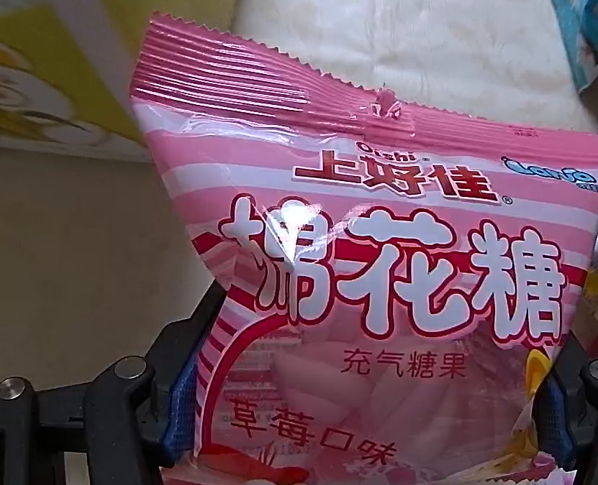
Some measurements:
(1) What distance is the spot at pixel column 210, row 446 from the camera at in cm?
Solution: 8.1 centimeters
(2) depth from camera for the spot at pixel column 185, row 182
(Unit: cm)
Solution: 7.7 centimeters
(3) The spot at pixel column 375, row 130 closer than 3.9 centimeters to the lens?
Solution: no
